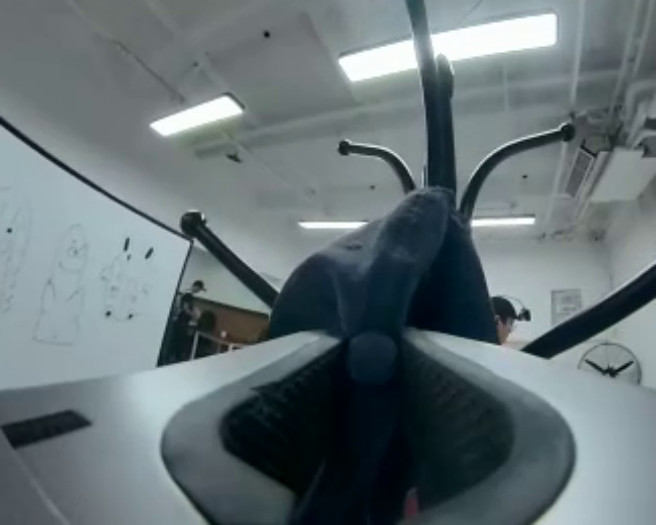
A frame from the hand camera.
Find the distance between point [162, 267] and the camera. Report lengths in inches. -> Somewhere near 58.9in.
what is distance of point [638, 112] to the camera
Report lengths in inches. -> Looks like 54.5in.
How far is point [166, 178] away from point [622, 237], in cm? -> Approximately 664.1cm.
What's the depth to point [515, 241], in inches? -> 184.2in from the camera.
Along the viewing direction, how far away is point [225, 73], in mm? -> 3062mm.
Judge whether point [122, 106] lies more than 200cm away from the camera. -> Yes.
